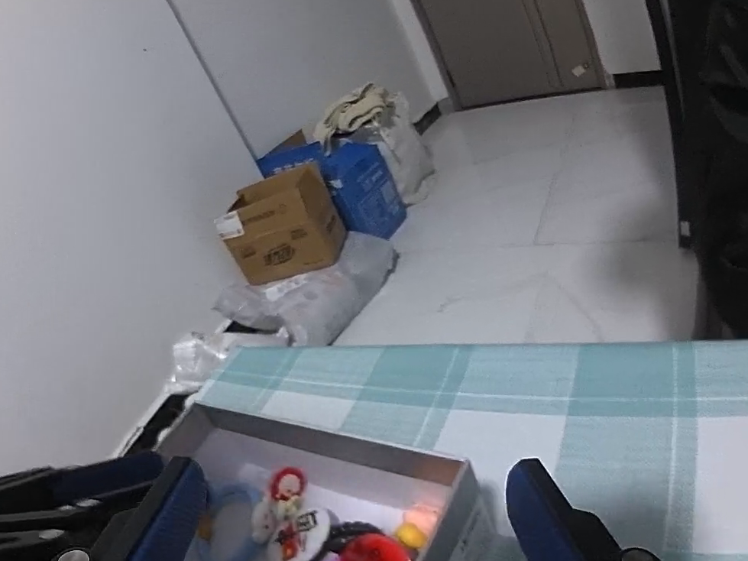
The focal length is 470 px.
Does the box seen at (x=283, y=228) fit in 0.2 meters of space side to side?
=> nope
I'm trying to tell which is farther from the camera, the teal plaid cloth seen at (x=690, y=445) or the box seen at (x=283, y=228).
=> box
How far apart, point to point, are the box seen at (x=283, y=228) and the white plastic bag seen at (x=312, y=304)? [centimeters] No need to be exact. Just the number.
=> 21
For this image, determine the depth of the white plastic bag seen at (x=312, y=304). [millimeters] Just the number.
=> 1100
